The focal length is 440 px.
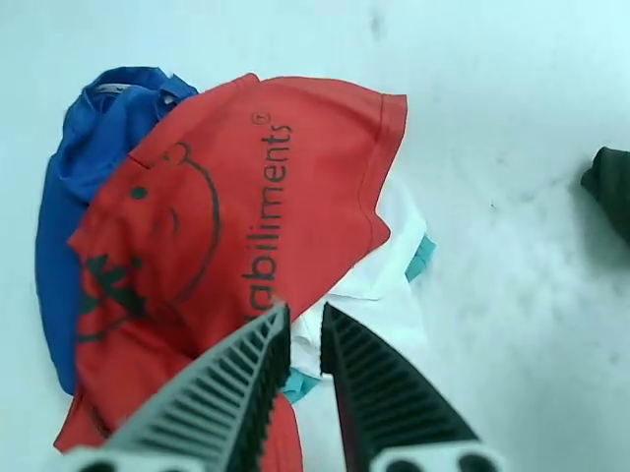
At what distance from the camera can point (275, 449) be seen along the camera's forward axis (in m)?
0.256

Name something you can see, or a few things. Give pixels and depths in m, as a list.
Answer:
- blue shirt [89, 147]: 0.319 m
- white shirt [379, 285]: 0.284 m
- red shirt [246, 215]: 0.248 m

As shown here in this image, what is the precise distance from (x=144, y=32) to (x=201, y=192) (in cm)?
23.2

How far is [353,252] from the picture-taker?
0.260m

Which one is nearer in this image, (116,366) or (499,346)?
(116,366)

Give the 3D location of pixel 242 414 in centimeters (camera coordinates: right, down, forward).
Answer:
(-1.5, 3.5, 8.8)

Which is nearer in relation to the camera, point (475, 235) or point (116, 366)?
point (116, 366)

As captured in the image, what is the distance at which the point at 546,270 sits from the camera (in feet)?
0.949

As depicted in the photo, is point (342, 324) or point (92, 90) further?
point (92, 90)

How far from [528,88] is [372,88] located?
0.110 meters

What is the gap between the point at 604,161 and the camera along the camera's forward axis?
0.282 meters

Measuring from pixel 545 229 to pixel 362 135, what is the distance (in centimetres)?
13.6

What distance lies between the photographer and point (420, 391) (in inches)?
3.72

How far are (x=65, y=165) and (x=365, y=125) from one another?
20.9 centimetres

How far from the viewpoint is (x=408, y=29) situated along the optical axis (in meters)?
0.344

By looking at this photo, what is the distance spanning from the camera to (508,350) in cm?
28.5

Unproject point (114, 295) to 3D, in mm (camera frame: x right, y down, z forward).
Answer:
(-121, 35, 268)

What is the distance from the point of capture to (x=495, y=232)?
301 millimetres
